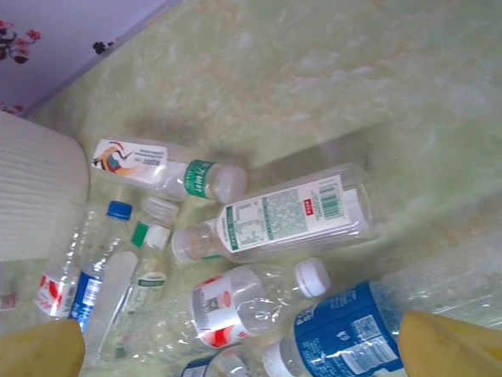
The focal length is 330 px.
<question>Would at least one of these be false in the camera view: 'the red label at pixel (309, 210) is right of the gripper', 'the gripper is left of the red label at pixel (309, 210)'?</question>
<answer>no</answer>
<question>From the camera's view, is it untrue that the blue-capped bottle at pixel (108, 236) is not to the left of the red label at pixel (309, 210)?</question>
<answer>yes</answer>
